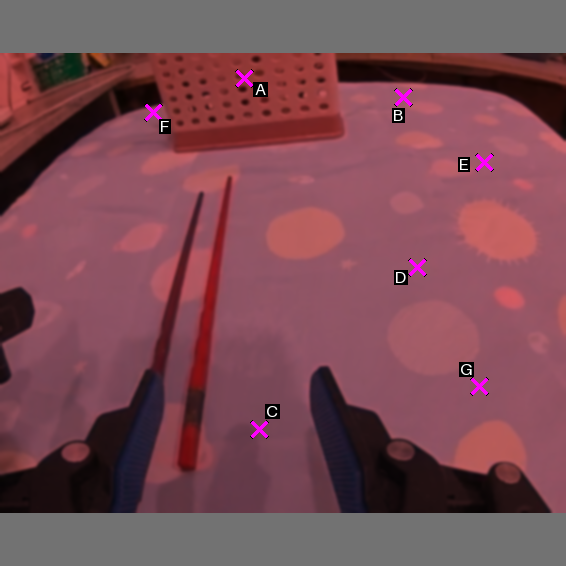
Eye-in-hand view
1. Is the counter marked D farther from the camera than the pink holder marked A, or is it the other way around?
The pink holder is further away.
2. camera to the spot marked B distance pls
I'd estimate 43.8 cm.
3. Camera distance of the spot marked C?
15.8 cm, roughly.
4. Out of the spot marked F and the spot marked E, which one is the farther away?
The spot marked F, it's more distant.
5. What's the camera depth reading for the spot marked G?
I'd estimate 15.7 cm.
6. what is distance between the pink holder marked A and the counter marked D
I get 24.0 cm.
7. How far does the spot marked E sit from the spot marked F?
Looks like 47.4 cm.
